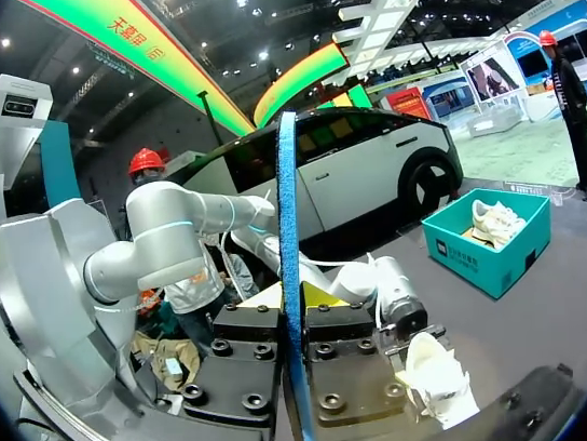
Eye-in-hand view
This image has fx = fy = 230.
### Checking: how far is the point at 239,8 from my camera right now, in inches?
around 137.6 inches

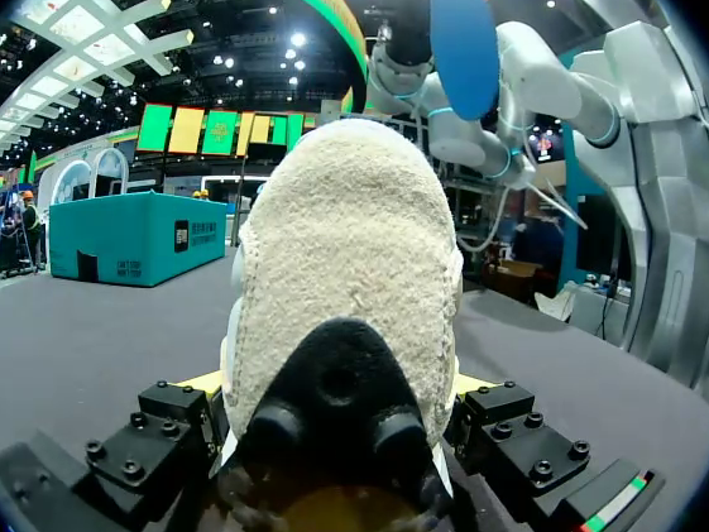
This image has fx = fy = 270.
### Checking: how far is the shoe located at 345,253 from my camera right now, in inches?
around 2.7 inches

